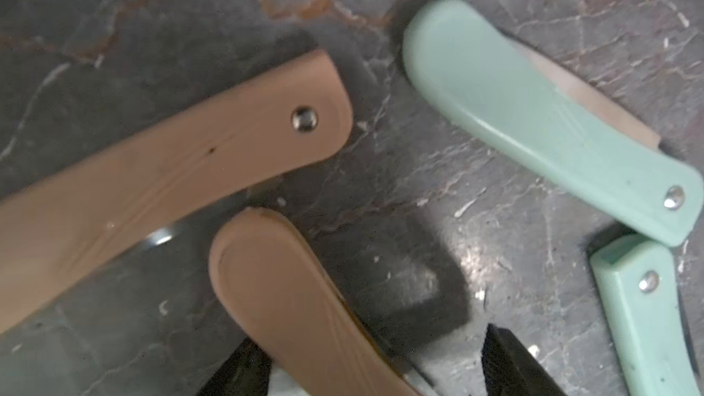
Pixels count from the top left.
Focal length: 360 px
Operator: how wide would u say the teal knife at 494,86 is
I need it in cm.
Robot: ~2.6 cm
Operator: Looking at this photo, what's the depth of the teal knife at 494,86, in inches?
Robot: ~3.3 in
